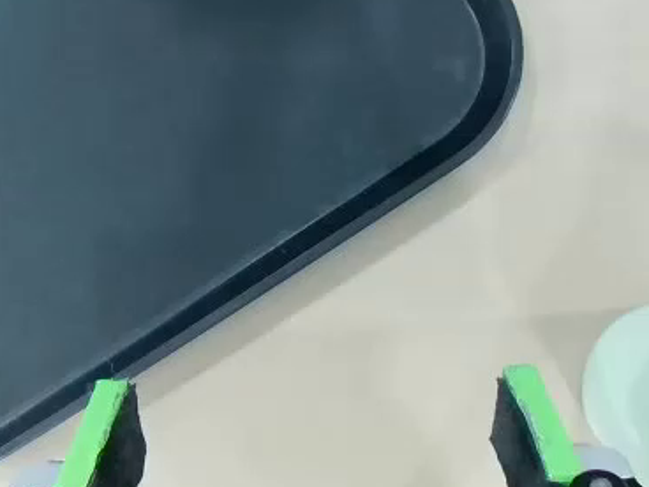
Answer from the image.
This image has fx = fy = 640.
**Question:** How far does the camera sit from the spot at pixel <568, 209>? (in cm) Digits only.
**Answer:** 24.9

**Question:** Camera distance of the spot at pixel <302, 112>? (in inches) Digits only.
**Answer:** 10.2

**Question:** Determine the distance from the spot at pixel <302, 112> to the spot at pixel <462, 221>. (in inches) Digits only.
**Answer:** 3.1

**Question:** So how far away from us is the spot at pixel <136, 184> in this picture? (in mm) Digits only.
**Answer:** 263

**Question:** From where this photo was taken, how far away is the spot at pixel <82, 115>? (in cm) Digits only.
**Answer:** 26.8

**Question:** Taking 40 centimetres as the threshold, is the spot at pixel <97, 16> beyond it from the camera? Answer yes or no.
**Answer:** No

